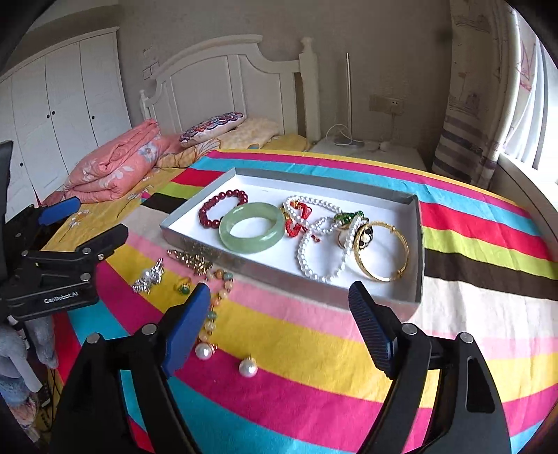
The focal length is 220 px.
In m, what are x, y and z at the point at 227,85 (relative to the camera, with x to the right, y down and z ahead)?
(-0.322, -0.881, 1.060)

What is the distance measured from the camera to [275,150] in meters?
0.49

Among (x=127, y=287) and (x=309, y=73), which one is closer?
(x=127, y=287)

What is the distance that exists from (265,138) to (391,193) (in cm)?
89.3

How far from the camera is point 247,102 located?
3.587 ft

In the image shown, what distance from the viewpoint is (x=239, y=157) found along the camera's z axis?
483mm

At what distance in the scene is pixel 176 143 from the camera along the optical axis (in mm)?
1154

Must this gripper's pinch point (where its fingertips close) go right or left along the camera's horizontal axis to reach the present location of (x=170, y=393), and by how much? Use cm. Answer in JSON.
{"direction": "left", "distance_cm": 3.5}

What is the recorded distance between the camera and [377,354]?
6.9cm

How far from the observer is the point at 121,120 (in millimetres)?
1558

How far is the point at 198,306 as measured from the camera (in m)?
0.09

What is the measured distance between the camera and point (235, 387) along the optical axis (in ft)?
0.42

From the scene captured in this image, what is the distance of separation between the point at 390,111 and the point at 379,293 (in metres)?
1.03

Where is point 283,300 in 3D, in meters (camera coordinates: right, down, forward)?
(0.003, 0.062, 0.186)

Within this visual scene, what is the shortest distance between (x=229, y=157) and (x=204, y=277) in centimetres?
36.5

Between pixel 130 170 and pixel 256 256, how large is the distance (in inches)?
40.31

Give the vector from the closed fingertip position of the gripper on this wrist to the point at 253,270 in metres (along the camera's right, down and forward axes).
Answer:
(-0.026, 0.000, 0.065)

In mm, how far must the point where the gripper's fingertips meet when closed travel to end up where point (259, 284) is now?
78

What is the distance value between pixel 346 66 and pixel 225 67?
71.3cm

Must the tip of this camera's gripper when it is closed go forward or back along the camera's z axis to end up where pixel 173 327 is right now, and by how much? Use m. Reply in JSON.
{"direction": "back", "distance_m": 0.058}

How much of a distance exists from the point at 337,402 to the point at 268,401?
0.161 feet

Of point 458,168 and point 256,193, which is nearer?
point 256,193

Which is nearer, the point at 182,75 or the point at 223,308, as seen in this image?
the point at 223,308

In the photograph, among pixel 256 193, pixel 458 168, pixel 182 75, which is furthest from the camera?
pixel 182 75

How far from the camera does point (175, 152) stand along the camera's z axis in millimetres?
1077

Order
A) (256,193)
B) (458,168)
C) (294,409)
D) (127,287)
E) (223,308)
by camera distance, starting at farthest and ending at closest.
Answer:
(458,168) > (256,193) > (127,287) > (223,308) > (294,409)

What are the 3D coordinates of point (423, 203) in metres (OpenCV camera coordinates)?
(0.222, -0.042, 0.279)
